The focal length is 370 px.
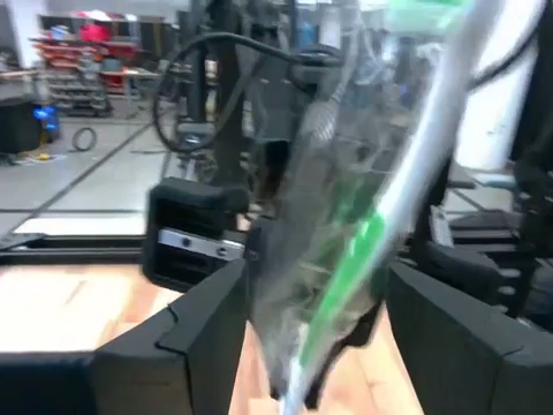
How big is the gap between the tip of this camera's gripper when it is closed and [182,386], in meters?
0.059

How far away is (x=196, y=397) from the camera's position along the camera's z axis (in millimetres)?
64

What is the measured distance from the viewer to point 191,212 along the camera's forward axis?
0.759ft

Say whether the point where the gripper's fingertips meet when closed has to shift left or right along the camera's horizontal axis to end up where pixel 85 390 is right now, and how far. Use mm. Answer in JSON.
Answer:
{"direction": "left", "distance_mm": 30}

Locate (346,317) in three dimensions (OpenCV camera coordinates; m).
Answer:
(0.021, 0.032, 0.109)

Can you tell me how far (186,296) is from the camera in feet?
0.266

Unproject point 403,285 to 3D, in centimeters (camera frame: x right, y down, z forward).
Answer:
(3.1, 1.9, 9.0)

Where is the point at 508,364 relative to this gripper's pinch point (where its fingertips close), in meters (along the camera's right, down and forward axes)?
(0.023, 0.004, -0.054)

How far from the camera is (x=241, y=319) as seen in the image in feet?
0.311

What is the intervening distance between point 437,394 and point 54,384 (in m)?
0.072

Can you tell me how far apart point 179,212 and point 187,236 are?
0.052ft

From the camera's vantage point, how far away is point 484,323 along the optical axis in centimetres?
6.7

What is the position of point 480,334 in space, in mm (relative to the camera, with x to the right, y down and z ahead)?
(35, 22, 63)

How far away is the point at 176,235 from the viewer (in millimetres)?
230

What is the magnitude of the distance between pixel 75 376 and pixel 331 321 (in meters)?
0.084

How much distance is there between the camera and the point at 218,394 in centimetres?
7.7

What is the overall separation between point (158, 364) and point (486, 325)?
0.056m

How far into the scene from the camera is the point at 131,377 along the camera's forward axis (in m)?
0.042

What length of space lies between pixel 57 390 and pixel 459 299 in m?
0.074

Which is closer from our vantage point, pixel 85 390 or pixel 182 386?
pixel 85 390

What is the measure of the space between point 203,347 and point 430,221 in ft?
1.959

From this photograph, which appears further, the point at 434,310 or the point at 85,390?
the point at 434,310

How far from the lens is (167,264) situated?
23.1 cm
